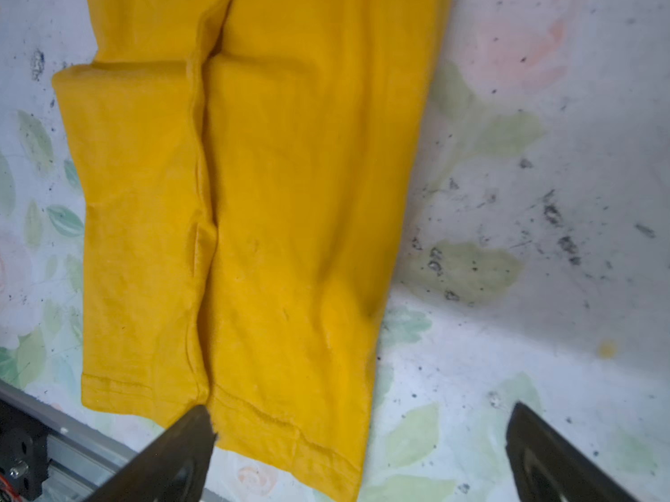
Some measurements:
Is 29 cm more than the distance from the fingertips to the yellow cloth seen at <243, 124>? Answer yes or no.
yes
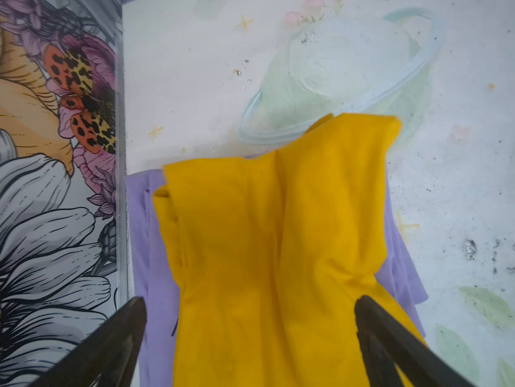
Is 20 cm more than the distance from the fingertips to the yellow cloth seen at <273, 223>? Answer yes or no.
yes
